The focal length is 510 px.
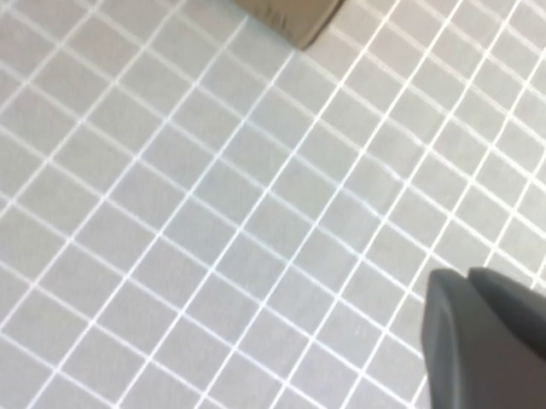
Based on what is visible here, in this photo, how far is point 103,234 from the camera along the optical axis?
37.5 cm

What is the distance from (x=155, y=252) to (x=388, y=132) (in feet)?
0.721

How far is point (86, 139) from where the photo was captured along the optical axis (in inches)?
15.10

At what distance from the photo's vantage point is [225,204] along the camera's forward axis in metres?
0.399

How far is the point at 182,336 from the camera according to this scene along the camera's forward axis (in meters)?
0.376

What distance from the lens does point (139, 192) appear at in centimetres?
38.6

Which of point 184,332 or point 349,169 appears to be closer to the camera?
point 184,332

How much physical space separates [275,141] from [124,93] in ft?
0.401

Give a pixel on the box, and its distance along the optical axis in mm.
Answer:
(290, 13), 386 mm

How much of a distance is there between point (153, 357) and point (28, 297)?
0.314 feet

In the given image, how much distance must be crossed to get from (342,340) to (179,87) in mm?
237

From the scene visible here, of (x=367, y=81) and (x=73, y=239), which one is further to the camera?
(x=367, y=81)

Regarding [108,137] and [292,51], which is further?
[292,51]

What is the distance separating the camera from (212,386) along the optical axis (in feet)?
1.231

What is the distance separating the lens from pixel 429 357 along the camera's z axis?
0.368ft

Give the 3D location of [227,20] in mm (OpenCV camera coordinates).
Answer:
(-32, -157, 424)

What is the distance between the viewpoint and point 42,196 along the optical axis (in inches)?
14.57

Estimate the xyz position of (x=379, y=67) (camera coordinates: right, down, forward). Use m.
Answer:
(0.099, -0.125, 0.450)
